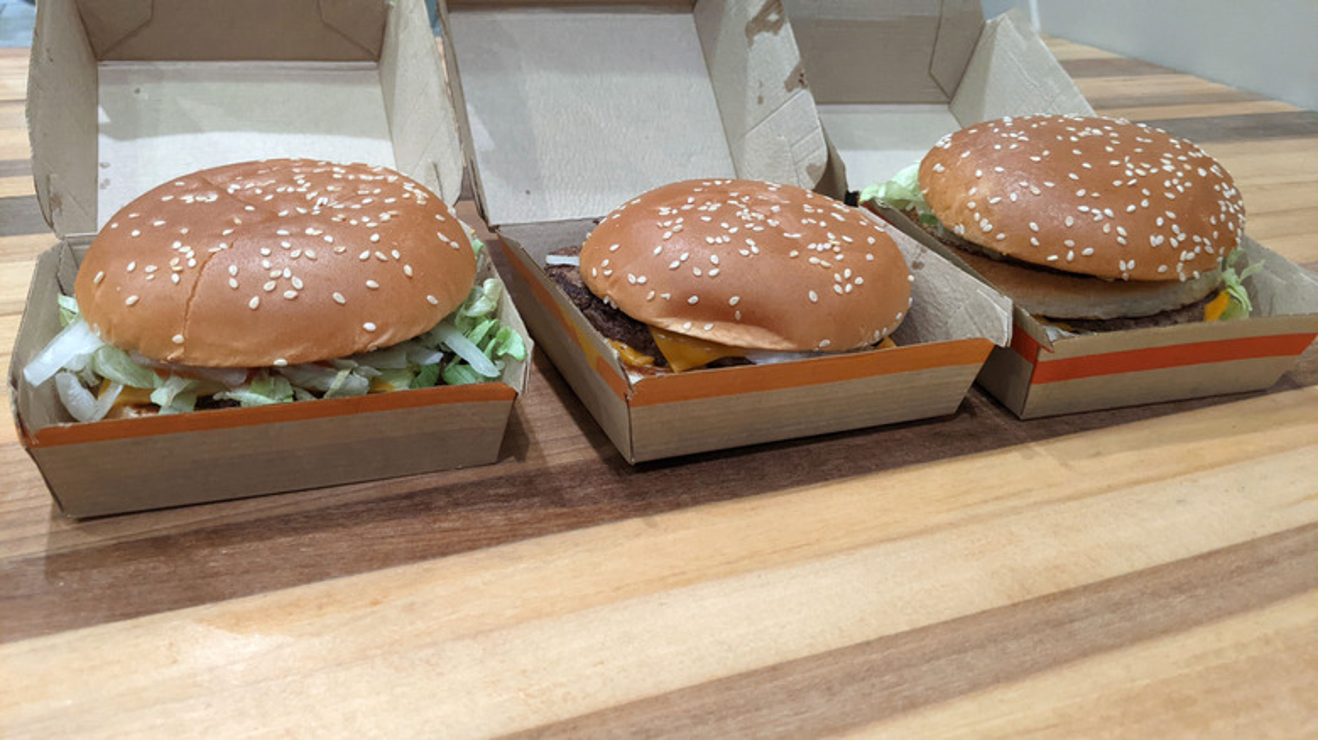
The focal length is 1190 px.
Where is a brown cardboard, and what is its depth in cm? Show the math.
Location: (766, 391)
Edges: (558, 365), (1004, 340)
Apparent size = sqrt((1004 - 558)^2 + (365 - 340)^2) = 447 px
Real size: about 12.1 cm
Depth = focal length * real size / apparent size = 1190 * 12.1 / 447 = 32.2 cm
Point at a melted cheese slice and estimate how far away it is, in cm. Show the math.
Location: (690, 350)
Edges: (654, 342), (742, 355)
Apparent size = sqrt((742 - 654)^2 + (355 - 342)^2) = 89 px
Real size: about 2.4 cm
Depth = focal length * real size / apparent size = 1190 * 2.4 / 89 = 32.1 cm
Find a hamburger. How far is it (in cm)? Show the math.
Location: (274, 294)
Edges: (65, 318), (494, 281)
Apparent size = sqrt((494 - 65)^2 + (318 - 281)^2) = 431 px
Real size: about 10.6 cm
Depth = focal length * real size / apparent size = 1190 * 10.6 / 431 = 29.3 cm
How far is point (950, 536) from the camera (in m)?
0.310
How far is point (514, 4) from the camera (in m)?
0.444
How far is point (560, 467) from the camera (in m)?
0.325
